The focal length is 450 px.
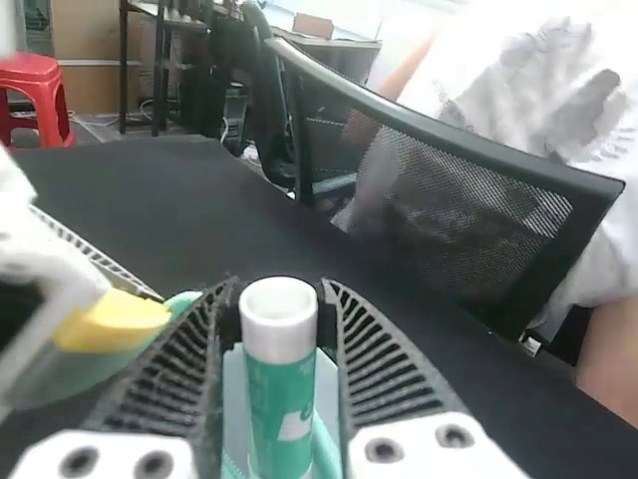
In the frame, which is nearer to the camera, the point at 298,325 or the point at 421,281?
the point at 298,325

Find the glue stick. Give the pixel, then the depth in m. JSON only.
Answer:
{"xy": [280, 400], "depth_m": 0.129}

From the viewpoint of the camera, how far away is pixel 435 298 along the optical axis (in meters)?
0.508

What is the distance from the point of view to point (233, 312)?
124mm

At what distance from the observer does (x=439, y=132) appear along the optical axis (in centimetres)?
42.3

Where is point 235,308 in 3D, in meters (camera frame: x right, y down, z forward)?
(-0.021, 0.021, 0.124)

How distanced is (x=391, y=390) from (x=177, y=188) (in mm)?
535

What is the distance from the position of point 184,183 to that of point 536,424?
47.5 cm

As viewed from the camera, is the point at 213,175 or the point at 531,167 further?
the point at 213,175

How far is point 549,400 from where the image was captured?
0.415 metres

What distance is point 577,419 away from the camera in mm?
403

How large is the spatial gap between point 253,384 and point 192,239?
384 millimetres

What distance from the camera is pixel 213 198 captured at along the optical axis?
58.1 centimetres

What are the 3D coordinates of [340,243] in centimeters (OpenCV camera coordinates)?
(3.4, 1.4, 55.9)

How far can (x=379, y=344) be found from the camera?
0.104 meters

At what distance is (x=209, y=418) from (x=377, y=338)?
0.041 m

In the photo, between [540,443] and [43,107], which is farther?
[43,107]

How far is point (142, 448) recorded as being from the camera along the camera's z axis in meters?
0.073
